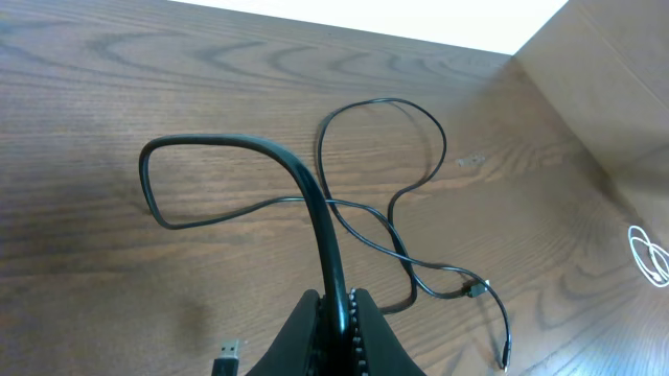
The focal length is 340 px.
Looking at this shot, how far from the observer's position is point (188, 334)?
0.262 m

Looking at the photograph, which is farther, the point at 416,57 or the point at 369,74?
the point at 416,57

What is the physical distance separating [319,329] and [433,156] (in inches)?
19.09

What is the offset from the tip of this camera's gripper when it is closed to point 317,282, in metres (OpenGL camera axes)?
(-0.019, -0.058, -0.238)

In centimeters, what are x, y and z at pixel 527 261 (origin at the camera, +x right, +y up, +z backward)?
(28.5, -10.9, -50.6)

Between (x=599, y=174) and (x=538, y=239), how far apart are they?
418 millimetres

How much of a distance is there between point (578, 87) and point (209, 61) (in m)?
0.897

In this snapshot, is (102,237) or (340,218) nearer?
(102,237)

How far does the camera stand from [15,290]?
229mm

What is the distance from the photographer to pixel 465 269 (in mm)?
433

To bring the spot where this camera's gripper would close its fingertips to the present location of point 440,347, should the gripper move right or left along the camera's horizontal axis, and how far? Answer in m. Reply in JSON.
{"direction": "right", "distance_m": 0.111}

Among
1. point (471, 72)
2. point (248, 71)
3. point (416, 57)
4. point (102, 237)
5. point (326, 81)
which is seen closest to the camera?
point (102, 237)

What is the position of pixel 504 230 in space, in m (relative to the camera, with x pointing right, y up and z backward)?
(0.257, -0.064, -0.520)

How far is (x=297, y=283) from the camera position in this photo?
0.324 metres

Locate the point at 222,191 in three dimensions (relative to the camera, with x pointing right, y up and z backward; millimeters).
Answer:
(-114, -3, -337)

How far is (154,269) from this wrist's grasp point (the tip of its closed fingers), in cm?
23.4

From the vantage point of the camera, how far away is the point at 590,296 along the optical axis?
21.07 inches

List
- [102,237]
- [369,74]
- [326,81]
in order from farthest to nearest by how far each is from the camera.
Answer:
[369,74] → [326,81] → [102,237]

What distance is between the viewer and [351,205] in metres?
0.402

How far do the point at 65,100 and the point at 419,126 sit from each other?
0.458m

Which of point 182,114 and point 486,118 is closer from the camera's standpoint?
point 182,114

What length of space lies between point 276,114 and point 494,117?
1.624 ft

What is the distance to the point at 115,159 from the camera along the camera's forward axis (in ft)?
0.999

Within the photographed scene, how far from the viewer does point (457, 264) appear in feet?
1.429

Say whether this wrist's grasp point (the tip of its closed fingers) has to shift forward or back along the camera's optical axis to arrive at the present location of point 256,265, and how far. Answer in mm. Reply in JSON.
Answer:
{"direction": "forward", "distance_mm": 219}

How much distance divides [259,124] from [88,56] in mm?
183

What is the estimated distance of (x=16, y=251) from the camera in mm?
239
